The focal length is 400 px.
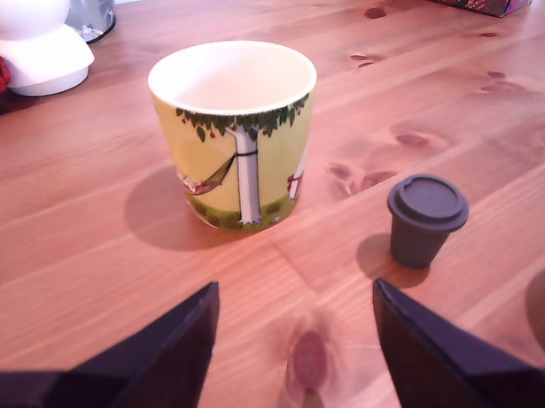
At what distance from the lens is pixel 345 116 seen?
32.0 centimetres

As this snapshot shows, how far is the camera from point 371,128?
1.006ft

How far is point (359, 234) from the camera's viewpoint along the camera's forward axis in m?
0.23

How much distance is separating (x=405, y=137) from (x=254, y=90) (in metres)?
0.12

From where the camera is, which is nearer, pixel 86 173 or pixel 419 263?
pixel 419 263

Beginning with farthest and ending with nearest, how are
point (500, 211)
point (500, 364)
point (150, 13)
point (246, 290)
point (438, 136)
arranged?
point (150, 13)
point (438, 136)
point (500, 211)
point (246, 290)
point (500, 364)

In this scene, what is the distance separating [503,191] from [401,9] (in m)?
0.36

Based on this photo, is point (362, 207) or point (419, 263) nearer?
point (419, 263)

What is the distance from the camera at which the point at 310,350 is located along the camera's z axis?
0.574 ft

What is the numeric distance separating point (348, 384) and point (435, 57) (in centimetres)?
35.2

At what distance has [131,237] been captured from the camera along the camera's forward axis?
8.89 inches

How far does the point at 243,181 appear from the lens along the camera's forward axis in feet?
0.65

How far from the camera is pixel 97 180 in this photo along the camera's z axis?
263mm

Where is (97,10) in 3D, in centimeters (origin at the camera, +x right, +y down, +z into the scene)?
(-17.8, -19.7, 41.0)

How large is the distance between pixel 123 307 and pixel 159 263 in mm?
29

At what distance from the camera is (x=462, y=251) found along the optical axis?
0.706 ft

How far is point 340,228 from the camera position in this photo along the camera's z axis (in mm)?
229

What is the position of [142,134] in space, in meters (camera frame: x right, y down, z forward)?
(-0.098, -0.053, 0.304)

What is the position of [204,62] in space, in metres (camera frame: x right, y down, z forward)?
(-0.039, -0.080, 0.228)

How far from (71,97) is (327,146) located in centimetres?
22.4

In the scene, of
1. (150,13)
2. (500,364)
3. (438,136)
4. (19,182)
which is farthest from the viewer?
(150,13)

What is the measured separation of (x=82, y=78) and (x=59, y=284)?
229mm

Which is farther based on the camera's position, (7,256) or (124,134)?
(124,134)
